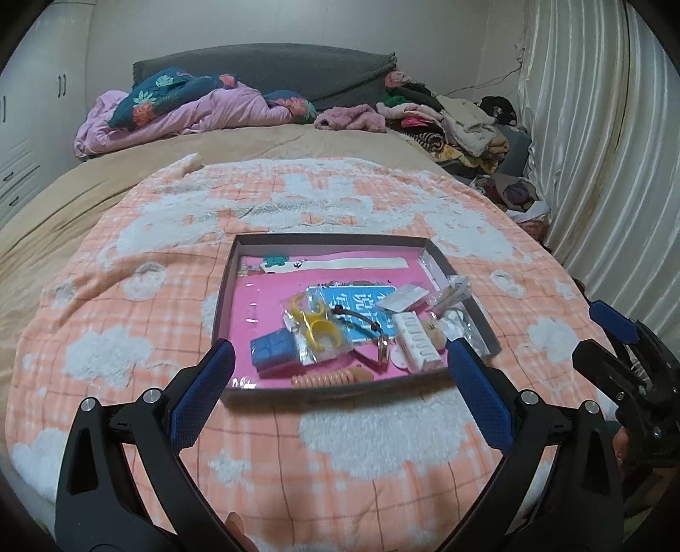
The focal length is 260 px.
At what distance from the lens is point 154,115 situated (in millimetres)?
936

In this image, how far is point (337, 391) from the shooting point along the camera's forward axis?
0.686 ft

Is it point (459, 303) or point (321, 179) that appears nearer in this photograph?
point (459, 303)

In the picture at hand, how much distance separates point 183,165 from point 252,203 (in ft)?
1.08

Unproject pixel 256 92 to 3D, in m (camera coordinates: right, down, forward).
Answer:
(-0.483, -1.031, 1.207)

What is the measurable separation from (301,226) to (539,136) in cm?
193.6

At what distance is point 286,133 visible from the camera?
1120mm

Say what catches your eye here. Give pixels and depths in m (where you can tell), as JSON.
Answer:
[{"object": "peach-and-white plaid fleece blanket", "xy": [128, 306], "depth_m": 0.264}, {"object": "clear bag", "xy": [317, 325]}]

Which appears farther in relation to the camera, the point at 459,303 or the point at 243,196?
the point at 243,196

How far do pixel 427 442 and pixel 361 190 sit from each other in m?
0.56

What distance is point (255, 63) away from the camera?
1430mm

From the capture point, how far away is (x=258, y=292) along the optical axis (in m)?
0.32

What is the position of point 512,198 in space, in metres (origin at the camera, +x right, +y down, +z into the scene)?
(1.058, -0.437, 1.302)

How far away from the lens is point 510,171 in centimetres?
154.9

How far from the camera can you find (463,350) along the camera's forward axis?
96 millimetres

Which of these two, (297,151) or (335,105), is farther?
(335,105)

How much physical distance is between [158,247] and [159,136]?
1.17 metres

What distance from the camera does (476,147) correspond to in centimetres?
144.5
